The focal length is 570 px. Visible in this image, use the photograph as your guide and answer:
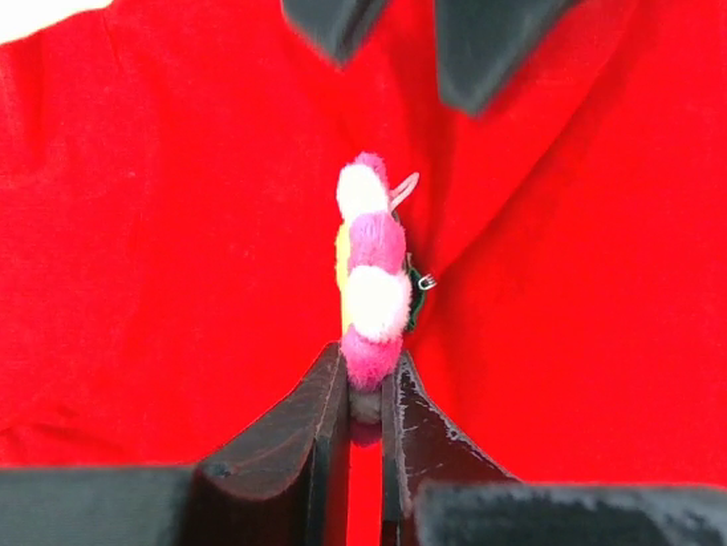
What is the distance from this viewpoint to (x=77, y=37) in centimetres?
23.9

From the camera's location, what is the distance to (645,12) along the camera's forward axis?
8.27 inches

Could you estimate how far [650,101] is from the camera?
0.207 meters

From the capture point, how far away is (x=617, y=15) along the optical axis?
211mm

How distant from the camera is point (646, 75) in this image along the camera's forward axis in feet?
0.682

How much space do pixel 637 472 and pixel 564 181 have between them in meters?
0.107

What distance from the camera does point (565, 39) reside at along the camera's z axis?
0.212 meters

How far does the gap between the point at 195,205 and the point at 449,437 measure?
16.5 centimetres

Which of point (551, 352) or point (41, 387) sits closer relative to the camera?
point (551, 352)

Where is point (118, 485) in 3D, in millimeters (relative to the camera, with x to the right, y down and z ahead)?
(-14, 12, 34)

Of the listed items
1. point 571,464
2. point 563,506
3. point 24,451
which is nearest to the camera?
point 563,506

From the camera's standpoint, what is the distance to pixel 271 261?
0.217 meters

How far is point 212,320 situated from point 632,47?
18.9cm

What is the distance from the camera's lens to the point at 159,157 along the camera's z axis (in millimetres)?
228

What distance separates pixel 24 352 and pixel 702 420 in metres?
0.251

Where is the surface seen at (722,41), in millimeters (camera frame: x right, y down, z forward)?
(136, -87, 205)

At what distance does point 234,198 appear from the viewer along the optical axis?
22.2cm

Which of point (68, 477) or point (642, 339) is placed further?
point (642, 339)

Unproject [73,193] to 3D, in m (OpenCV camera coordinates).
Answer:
(-0.113, -0.031, 0.231)

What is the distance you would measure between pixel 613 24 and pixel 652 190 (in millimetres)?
66

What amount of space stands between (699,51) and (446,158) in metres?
0.104

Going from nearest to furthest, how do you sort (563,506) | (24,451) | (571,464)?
(563,506) < (571,464) < (24,451)

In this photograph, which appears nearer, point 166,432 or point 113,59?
point 166,432
